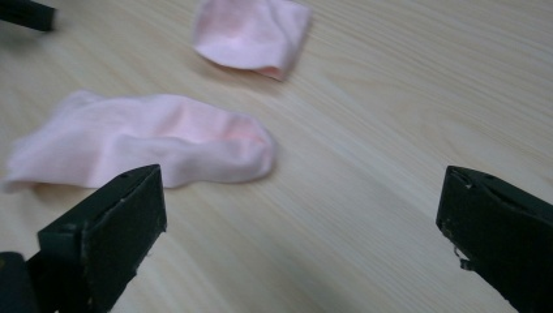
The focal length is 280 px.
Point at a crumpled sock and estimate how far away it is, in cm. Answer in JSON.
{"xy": [252, 31], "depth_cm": 22.9}
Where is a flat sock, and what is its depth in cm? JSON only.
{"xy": [144, 149], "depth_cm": 18.9}
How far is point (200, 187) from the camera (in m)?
0.19
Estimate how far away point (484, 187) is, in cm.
7.0
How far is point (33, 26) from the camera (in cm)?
25.1
